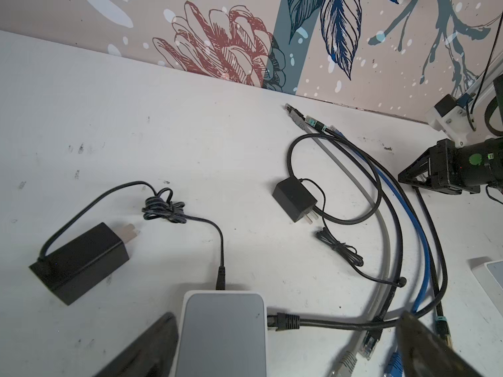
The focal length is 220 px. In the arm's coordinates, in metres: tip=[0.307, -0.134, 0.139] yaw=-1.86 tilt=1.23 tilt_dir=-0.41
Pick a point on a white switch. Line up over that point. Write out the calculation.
White switch: pixel (223, 343)
Where the gripper would land: (235, 363)
Gap right in the picture ≈ -0.011 m
Gap up in the picture ≈ 0.012 m
Picture right, in the arm's axes = (cos(yaw), sin(yaw)) = (cos(-1.86), sin(-1.86)) = (-0.285, -0.958)
Picture up, in the arm's axes = (-sin(yaw), cos(yaw)) = (0.958, -0.285)
Move = gap right × picture right + gap up × picture up = -0.011 × (-0.285, -0.958) + 0.012 × (0.958, -0.285) = (0.015, 0.007) m
Goal = tip + move = (0.307, -0.134) + (0.015, 0.007) = (0.322, -0.127) m
Length of the move = √(0.015² + 0.007²) = 0.017 m
Lined up to begin with (within 0.02 m)? 0.017 < 0.02, so yes
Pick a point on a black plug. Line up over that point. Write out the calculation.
Black plug: pixel (280, 321)
Where the gripper would land: (235, 363)
Gap right in the picture ≈ 0.037 m
Gap up in the picture ≈ 0.032 m
Picture right, in the arm's axes = (cos(yaw), sin(yaw)) = (cos(-1.86), sin(-1.86)) = (-0.285, -0.958)
Picture up, in the arm's axes = (-sin(yaw), cos(yaw)) = (0.958, -0.285)
Move = gap right × picture right + gap up × picture up = 0.037 × (-0.285, -0.958) + 0.032 × (0.958, -0.285) = (0.020, -0.045) m
Goal = tip + move = (0.307, -0.134) + (0.020, -0.045) = (0.327, -0.179) m
Length of the move = √(0.020² + (-0.045)²) = 0.049 m
Lined up to begin with (within 0.02 m)? 0.049 ≥ 0.02, so no
